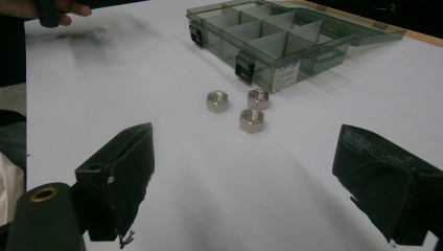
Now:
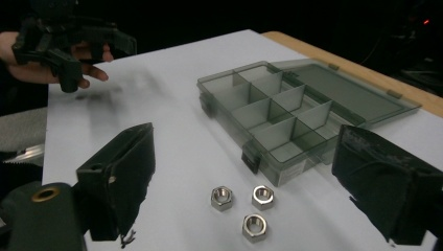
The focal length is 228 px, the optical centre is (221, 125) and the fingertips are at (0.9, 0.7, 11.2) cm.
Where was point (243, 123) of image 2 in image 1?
[236, 36]
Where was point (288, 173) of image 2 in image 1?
[283, 76]
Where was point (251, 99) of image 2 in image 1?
[242, 23]
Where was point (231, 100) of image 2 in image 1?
[222, 23]
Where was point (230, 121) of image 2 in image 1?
[222, 39]
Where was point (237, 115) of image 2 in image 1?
[229, 31]
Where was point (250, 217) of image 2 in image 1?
[247, 111]
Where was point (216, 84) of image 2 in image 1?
[206, 14]
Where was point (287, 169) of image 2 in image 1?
[282, 70]
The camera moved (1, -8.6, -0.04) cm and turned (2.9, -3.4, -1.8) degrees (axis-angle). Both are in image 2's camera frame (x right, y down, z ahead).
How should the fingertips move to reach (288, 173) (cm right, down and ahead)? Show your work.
In image 1: (283, 76)
Lens distortion: small
Without the rotation = (283, 76) rotated by (-2.9, 3.4, 1.8) degrees = (298, 89)
Disparity in y = 89 - 173 = -84 px
Pixels from centre = 89 - 125 = -36 px
Depth = (focal length × move down - pixels from centre × move ahead) / disparity = (228 × (-8.6) - (-36) × (-0.04)) / (-84) = (-1960.8 - 1.44) / (-84) = -1962.24 / (-84) = 23.4 cm
Right of the camera ≈ 7.0 cm
Down from the camera ≈ 4.9 cm
Offset = (right, down, depth) - fingertips = (7.0, 4.9, 23.4) - (0.9, 0.7, 11.2) = (6.1, 4.2, 12.2) cm
Is that point where the fingertips would close? no
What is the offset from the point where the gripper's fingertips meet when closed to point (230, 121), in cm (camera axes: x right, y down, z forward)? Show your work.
In image 1: (222, 39)
Lens distortion: small
Without the rotation = (222, 39) rotated by (-2.9, 3.4, 1.8) degrees = (238, 52)
Disparity in y = 52 - 121 = -69 px
Pixels from centre = 52 - 125 = -73 px
Depth = (focal length × move down - pixels from centre × move ahead) / disparity = (228 × (-8.6) - (-73) × (-0.04)) / (-69) = (-1960.8 - 2.92) / (-69) = -1963.72 / (-69) = 28.5 cm
Right of the camera = (x - centre x) × depth / focal length = (230 - 221) × 28.5 / 228 = 1.1 cm
Down from the camera = (y - centre y) × depth / focal length = (121 - 125) × 28.5 / 228 = -0.5 cm
Offset = (right, down, depth) - fingertips = (1.1, -0.5, 28.5) - (0.9, 0.7, 11.2) = (0.2, -1.2, 17.3) cm
Is that point where the fingertips would close? no
